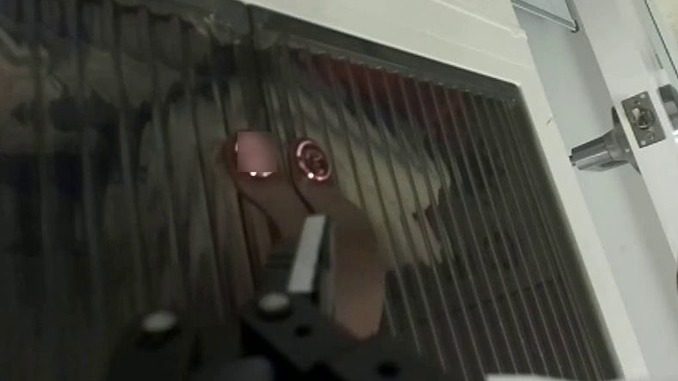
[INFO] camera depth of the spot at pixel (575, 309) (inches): 13
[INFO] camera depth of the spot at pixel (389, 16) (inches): 12
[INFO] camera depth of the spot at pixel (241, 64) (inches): 9
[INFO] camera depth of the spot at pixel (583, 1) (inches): 28
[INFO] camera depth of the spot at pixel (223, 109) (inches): 8
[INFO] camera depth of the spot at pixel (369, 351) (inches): 4
